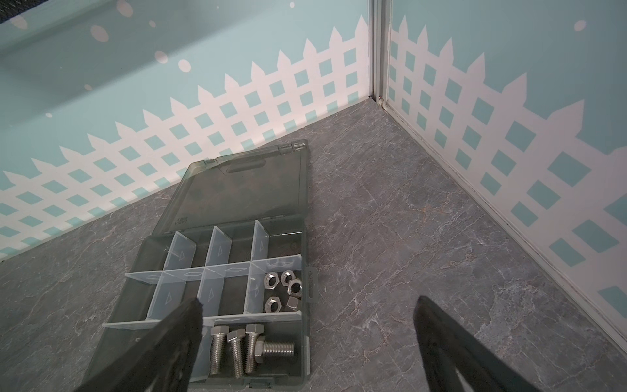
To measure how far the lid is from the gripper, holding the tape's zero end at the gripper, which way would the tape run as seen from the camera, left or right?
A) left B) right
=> A) left
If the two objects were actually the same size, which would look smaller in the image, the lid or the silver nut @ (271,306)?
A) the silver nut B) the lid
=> B) the lid
